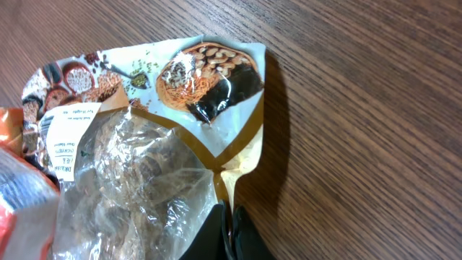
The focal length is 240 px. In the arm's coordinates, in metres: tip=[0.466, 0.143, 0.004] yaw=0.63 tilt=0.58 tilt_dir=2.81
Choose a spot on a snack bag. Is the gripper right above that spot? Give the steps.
Snack bag: at (145, 180)
Going straight down, the gripper lands at: (239, 205)
Offset right in the picture ≈ -0.034 m
Offset up in the picture ≈ 0.013 m
Picture right, in the arm's axes = (cos(yaw), sin(yaw)) = (cos(0.63), sin(0.63)) = (0.808, 0.589)
Picture up, in the arm's axes = (-sin(yaw), cos(yaw)) = (-0.589, 0.808)
Move = offset right · picture right + offset up · picture up = -0.034 · (0.808, 0.589) + 0.013 · (-0.589, 0.808) = (-0.035, -0.010) m
Goal = tip + move = (0.466, 0.143) + (-0.035, -0.010) = (0.431, 0.133) m
Distance to move = √((-0.035)² + (-0.010)²) = 0.036 m
Lined up (within 0.02 m)? 0.036 ≥ 0.02, so no
